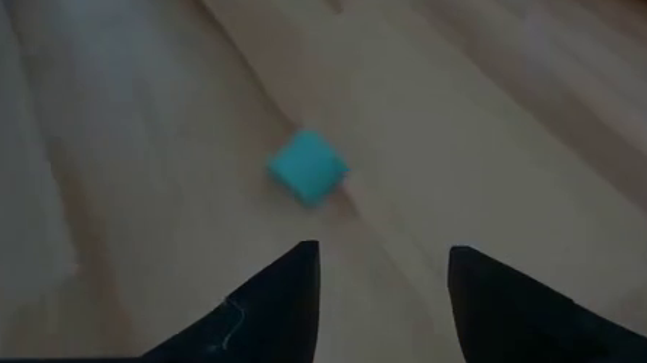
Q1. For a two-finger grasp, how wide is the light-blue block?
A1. ~34 millimetres

